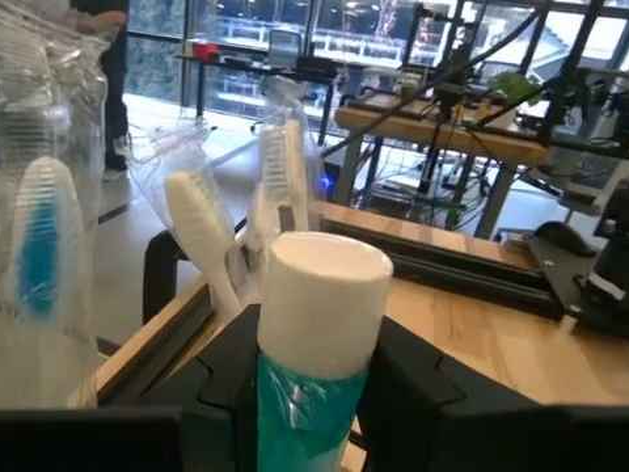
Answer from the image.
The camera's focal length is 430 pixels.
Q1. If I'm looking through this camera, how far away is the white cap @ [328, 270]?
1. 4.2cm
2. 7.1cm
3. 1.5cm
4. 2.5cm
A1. 2

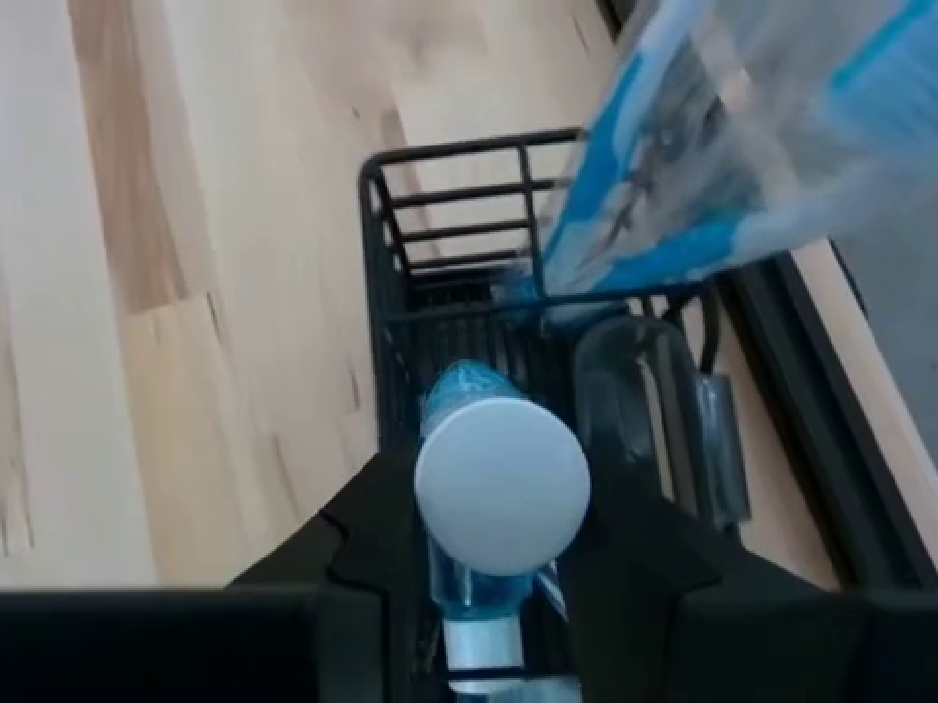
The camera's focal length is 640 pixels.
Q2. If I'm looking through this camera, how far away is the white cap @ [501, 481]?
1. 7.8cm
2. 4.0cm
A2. 1

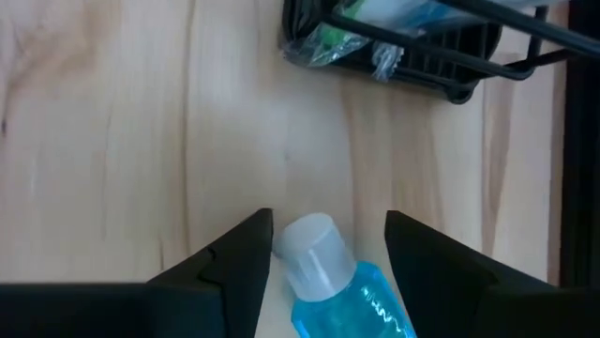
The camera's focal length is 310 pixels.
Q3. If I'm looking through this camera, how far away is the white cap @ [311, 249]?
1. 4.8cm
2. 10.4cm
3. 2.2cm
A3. 2

